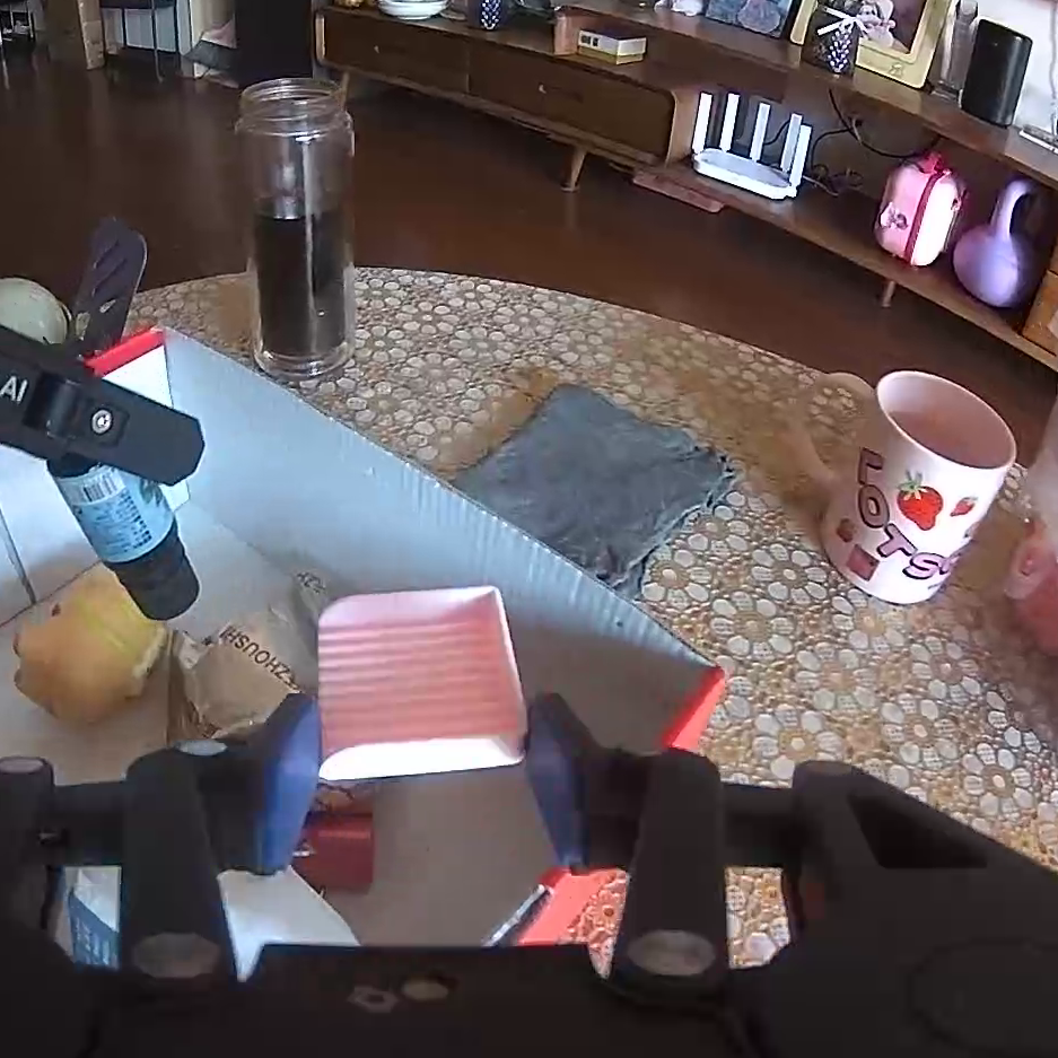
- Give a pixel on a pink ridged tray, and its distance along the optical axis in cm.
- (417, 675), 15.6 centimetres
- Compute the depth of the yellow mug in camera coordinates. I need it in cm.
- not visible
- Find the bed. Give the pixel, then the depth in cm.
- bed not visible
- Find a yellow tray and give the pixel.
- not found
